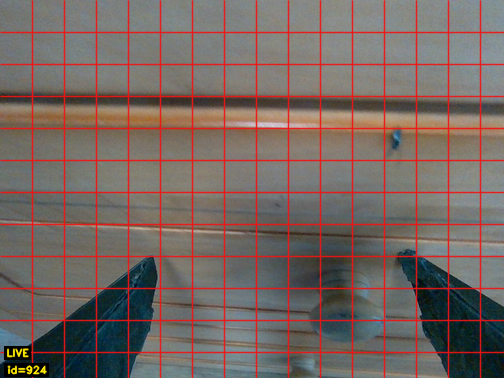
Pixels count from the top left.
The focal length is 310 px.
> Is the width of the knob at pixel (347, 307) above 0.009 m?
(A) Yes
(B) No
A
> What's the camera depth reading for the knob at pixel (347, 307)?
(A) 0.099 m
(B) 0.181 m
A
